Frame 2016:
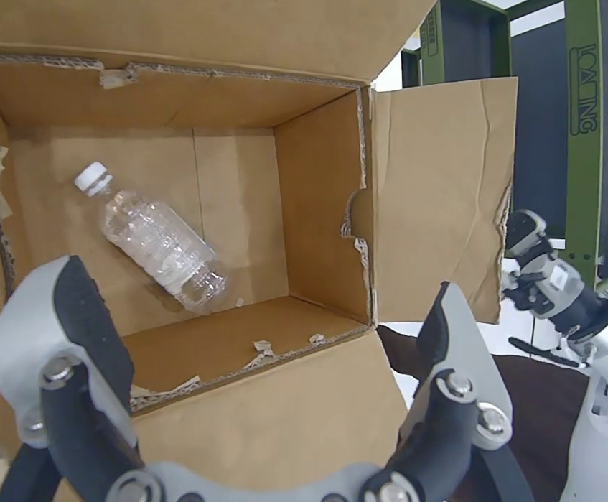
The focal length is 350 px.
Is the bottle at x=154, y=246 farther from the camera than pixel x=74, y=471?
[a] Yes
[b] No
a

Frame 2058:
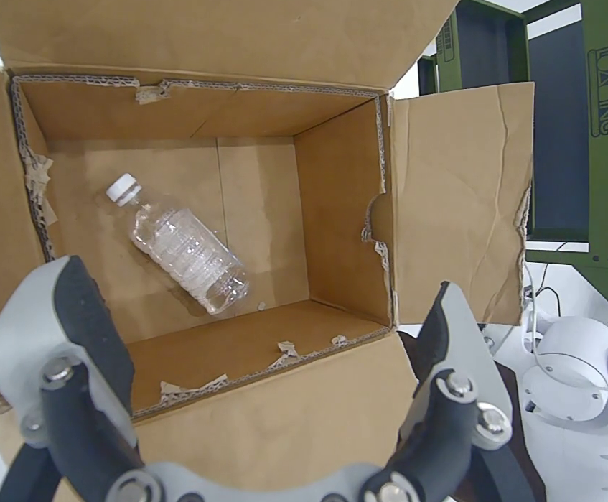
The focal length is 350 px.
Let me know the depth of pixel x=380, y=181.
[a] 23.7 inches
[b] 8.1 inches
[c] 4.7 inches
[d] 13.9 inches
d

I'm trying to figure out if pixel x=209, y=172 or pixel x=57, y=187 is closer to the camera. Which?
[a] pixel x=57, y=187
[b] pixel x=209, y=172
a

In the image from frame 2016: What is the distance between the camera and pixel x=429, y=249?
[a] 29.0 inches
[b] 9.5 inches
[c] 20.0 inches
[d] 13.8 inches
d

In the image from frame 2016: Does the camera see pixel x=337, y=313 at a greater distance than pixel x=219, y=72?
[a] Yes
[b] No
a

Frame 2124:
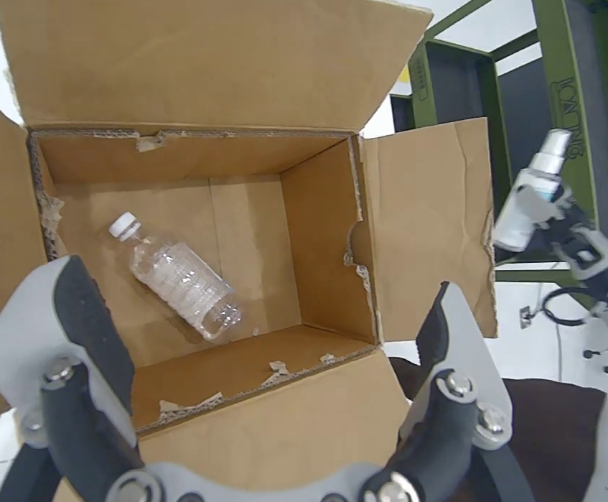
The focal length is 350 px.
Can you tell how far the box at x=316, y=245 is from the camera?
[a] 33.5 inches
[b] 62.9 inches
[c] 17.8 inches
c

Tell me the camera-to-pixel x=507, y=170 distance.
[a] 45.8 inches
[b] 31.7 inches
a

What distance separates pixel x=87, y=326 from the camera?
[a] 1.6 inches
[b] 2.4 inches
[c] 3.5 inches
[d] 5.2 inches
c

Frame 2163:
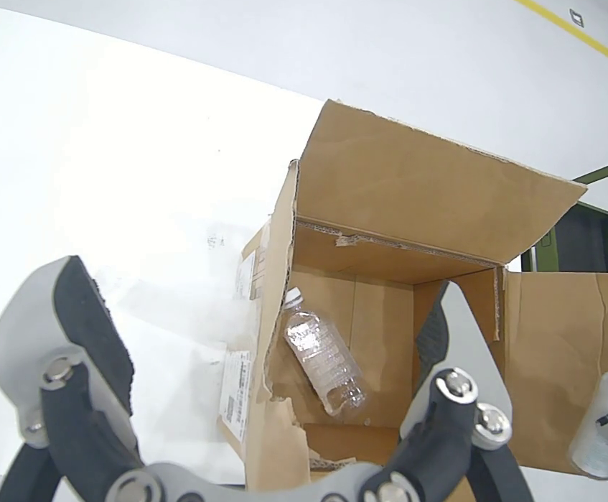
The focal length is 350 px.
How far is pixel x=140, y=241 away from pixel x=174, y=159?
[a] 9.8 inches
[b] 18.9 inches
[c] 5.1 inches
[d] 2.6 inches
c

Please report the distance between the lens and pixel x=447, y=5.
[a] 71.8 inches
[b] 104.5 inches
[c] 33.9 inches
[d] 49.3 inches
a

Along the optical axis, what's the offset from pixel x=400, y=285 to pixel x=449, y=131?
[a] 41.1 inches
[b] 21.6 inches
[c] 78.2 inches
a

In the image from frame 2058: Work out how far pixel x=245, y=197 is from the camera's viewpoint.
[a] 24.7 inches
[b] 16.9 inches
b

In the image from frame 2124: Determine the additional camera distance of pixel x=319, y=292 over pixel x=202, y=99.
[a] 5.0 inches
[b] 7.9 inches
b

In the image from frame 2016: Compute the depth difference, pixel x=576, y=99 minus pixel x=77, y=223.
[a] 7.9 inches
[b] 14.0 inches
b

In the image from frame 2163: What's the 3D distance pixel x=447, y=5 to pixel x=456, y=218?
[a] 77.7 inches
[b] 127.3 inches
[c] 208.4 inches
a

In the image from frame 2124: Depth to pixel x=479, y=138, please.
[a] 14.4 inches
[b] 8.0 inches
a

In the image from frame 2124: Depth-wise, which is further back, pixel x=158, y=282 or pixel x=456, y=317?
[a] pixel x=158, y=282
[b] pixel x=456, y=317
a

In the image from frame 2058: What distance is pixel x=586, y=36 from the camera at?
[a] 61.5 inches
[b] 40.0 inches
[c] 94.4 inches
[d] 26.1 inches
d

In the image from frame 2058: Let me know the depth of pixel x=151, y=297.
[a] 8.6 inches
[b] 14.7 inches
b

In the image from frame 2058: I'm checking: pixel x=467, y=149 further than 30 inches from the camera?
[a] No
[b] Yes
a

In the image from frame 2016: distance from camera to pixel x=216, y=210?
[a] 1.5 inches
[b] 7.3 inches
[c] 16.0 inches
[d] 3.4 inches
c

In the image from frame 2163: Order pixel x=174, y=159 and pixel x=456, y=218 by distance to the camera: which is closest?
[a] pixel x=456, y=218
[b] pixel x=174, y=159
a

